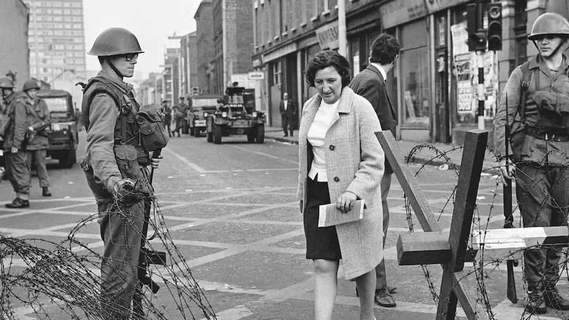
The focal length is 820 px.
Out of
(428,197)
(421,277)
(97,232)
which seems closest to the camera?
(421,277)

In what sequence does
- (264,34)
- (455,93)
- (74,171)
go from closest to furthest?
1. (74,171)
2. (455,93)
3. (264,34)

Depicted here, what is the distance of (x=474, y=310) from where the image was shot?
3362 mm

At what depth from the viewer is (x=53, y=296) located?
3.79m

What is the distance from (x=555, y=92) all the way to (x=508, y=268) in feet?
3.95

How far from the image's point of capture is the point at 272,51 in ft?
157

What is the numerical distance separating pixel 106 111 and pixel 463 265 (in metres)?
2.08

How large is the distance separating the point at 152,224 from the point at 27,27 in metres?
73.8

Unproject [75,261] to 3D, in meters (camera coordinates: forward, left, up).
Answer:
(3.90, 0.99, -0.48)

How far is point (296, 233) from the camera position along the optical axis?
869cm

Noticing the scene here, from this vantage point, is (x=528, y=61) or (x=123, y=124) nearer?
(x=123, y=124)

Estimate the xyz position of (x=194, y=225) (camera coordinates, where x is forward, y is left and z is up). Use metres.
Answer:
(9.51, 1.05, -0.76)

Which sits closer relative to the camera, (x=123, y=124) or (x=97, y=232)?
(x=123, y=124)

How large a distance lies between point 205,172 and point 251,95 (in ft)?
71.7

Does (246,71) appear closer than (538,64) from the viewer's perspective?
No

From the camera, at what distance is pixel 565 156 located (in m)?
5.31

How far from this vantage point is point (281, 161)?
20.1 metres

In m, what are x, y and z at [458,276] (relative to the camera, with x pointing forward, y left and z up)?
(3.49, -0.74, -0.50)

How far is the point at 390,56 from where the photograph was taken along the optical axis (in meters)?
5.91

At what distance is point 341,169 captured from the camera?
4482 millimetres

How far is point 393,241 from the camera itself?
316 inches

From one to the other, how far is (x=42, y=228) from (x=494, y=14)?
10588 millimetres

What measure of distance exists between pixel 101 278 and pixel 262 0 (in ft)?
155
